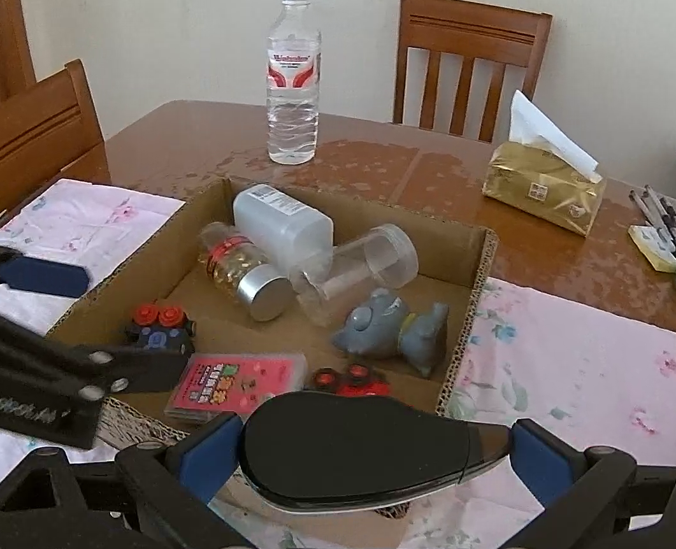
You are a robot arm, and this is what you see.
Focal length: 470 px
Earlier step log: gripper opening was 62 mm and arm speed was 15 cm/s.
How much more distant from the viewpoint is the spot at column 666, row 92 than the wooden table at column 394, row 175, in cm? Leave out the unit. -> 40.1
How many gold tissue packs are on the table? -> There is one gold tissue pack on the table.
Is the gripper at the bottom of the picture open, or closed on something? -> Closed on a black object
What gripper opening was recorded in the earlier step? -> The recorded gripper opening was 62 mm.
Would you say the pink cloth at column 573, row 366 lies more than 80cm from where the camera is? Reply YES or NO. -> NO
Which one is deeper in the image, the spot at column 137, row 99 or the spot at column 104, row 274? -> spot at column 137, row 99
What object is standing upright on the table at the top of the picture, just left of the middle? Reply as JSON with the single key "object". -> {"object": "water bottle"}
